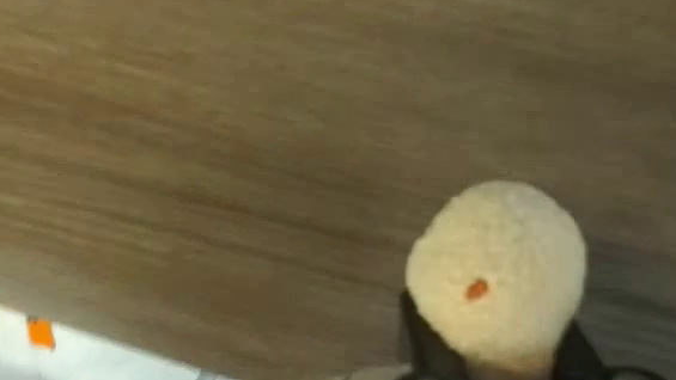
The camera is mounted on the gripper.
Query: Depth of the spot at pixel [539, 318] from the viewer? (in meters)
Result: 0.143 m
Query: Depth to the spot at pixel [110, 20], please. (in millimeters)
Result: 217 mm
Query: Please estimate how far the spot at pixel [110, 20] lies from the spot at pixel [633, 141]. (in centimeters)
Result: 12.5 cm
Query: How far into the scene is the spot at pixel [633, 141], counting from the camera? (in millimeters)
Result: 184 mm
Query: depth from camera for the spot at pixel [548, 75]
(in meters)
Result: 0.183 m
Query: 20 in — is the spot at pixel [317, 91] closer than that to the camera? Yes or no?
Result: yes
